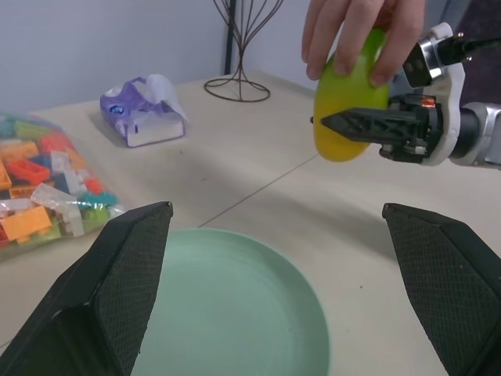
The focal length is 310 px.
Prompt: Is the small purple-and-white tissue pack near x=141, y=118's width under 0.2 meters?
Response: yes

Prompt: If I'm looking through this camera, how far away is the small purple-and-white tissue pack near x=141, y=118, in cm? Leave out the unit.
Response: 42.3

